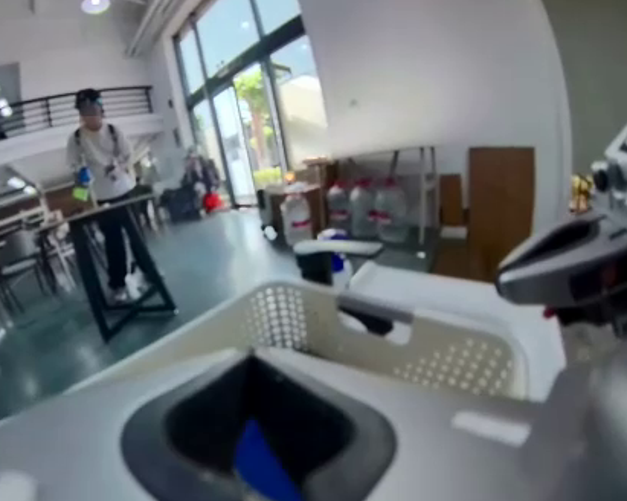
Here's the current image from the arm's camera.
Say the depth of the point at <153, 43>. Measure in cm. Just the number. 334.9
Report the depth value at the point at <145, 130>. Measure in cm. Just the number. 403.6
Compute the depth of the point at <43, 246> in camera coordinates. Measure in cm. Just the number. 140.3
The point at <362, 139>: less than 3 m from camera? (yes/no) yes
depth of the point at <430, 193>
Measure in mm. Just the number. 2046
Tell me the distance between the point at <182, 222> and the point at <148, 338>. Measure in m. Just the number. 3.657
